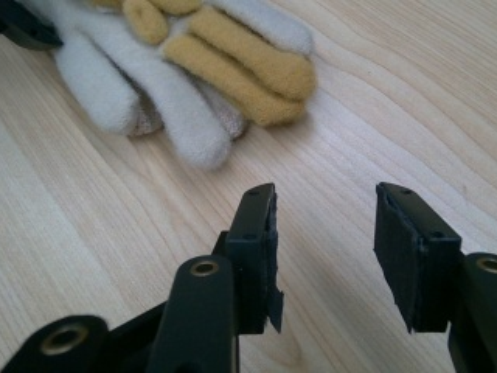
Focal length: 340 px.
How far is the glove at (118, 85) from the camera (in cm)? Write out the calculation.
Physical size ≈ 4.2 cm
Edges: (92, 119), (149, 45)
Size in the image = √((149 - 92)² + (119 - 45)²) = 93 px
Depth = focal length · physical size / size in the image = 340 · 4.2 / 93 = 15.4 cm
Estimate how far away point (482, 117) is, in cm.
16.6
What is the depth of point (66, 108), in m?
0.17
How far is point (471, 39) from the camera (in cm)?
18.5
